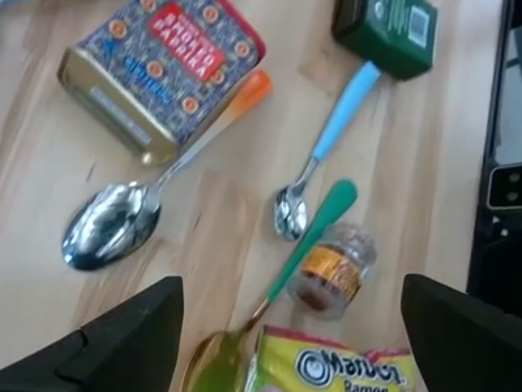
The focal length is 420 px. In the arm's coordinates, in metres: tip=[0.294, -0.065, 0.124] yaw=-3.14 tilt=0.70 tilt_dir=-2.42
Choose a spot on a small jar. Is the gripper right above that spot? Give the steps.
Small jar: at (329, 267)
Where the gripper would land: (137, 274)
Error right in the picture ≈ 0.104 m
Error up in the picture ≈ 0.003 m
Picture right, in the arm's axes = (cos(yaw), sin(yaw)) = (cos(-3.14), sin(-3.14)) = (-1.000, -0.002)
Picture up, in the arm's axes = (-sin(yaw), cos(yaw)) = (0.002, -1.000)
Move = error right × picture right + error up × picture up = 0.104 × (-1.000, -0.002) + 0.003 × (0.002, -1.000) = (-0.104, -0.003) m
New position = tip + move = (0.294, -0.065) + (-0.104, -0.003) = (0.190, -0.068) m
Distance to move = √((-0.104)² + (-0.003)²) = 0.104 m
Lined up (within 0.02 m)? 0.104 ≥ 0.02, so no
